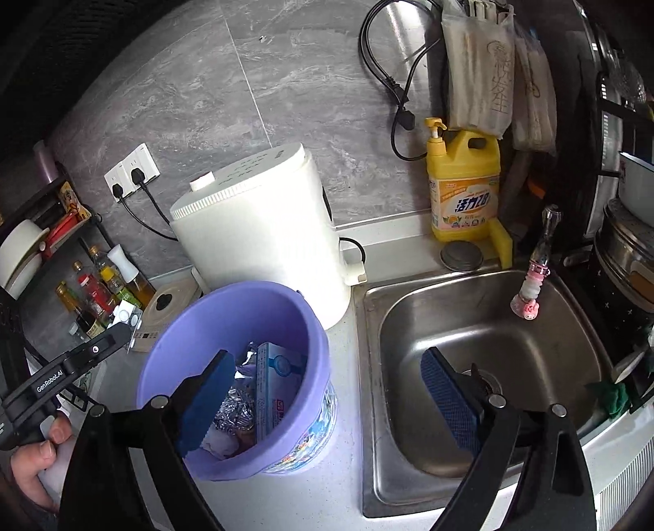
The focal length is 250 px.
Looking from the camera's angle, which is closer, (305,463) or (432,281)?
(305,463)

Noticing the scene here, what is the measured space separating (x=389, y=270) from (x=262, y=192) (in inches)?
11.39

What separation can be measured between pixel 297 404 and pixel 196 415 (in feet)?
0.264

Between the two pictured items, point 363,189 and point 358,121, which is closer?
point 358,121

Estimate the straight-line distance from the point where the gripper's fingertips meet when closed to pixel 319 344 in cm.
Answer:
4.7

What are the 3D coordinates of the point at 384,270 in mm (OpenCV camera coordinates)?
(106, -18, 460)

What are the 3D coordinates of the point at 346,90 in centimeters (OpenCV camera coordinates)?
(3.3, -32.5, 33.9)

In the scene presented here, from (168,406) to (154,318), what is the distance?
58.4cm

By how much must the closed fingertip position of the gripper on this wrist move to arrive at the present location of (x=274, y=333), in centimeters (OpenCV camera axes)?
(-6.0, 2.4, 14.6)

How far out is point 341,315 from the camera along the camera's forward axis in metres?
0.390

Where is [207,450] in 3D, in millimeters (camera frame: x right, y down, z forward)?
(-123, 176, 193)

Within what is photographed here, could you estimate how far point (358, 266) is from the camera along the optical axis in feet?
1.377

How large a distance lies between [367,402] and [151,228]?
60.5cm

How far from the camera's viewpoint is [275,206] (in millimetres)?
256

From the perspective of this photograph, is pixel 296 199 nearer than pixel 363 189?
Yes

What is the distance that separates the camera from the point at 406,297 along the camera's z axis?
408 mm

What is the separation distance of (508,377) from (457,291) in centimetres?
21.4

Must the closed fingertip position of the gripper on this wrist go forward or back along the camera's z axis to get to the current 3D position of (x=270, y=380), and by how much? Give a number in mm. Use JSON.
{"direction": "forward", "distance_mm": 87}

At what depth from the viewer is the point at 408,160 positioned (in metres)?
0.384

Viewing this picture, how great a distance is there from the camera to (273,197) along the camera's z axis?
24.9 centimetres

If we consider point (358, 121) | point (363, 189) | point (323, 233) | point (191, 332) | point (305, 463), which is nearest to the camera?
point (305, 463)

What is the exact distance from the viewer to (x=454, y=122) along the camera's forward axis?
31.4cm

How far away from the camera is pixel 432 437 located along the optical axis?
1.042 feet

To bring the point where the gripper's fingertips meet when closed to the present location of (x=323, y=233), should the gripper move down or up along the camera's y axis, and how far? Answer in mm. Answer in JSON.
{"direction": "up", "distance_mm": 95}

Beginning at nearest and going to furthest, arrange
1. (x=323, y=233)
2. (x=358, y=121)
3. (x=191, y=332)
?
(x=191, y=332)
(x=323, y=233)
(x=358, y=121)

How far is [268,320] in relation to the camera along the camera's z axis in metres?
0.265

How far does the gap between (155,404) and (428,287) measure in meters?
0.416
